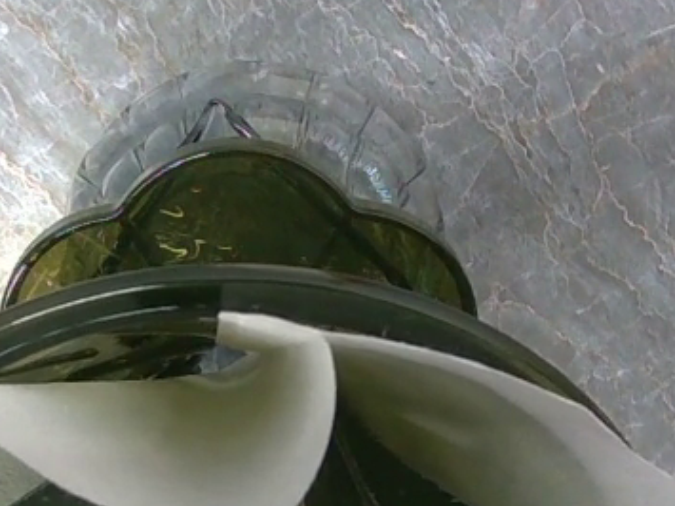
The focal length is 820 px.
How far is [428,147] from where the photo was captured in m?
0.252

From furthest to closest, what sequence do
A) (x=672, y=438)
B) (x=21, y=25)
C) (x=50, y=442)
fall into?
(x=672, y=438), (x=21, y=25), (x=50, y=442)

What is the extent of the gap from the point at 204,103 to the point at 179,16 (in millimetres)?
25

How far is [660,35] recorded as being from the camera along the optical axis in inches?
9.78

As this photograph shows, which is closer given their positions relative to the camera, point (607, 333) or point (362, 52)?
point (362, 52)

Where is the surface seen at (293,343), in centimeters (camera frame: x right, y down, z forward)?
(-0.5, 1.0, 8.9)

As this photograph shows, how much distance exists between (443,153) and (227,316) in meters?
0.178

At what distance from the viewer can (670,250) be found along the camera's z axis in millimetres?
270

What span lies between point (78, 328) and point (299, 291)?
0.023 metres

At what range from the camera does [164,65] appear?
0.237 m

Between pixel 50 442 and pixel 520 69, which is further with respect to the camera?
pixel 520 69

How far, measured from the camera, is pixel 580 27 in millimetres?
245

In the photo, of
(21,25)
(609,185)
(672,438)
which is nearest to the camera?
(21,25)

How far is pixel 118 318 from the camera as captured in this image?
8.2 centimetres

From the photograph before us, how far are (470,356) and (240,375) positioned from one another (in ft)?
0.086

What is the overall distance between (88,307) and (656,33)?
0.214m

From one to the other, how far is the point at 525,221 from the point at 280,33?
0.095 meters

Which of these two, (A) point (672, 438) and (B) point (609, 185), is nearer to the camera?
(B) point (609, 185)

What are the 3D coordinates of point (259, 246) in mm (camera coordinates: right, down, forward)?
(-14, -1, 139)

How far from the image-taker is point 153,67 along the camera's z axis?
0.778 ft

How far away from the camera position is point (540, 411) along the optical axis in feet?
0.309

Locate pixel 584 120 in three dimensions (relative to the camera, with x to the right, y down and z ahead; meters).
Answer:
(0.072, -0.039, 0.254)

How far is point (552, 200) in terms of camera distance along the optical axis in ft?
0.857
